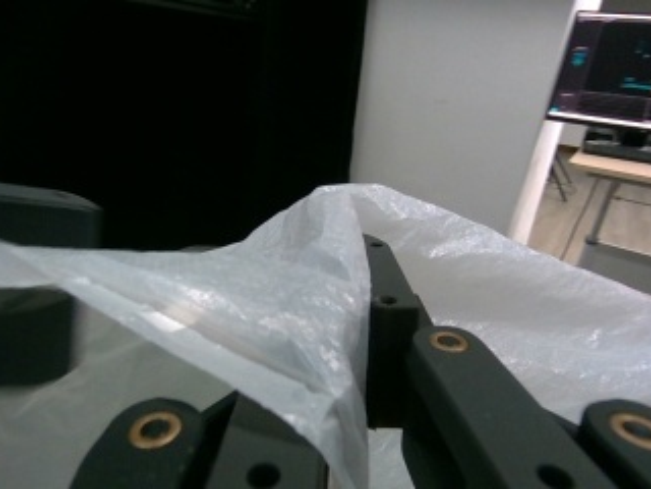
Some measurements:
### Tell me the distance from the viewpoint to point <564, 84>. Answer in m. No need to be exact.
1.6 m.

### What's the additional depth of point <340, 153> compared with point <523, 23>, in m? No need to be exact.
0.3 m.

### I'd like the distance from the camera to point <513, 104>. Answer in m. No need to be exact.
1.6 m.

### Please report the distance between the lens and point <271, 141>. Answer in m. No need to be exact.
1.6 m.

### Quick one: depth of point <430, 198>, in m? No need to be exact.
1.8 m.

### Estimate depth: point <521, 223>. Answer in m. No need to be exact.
1.9 m.

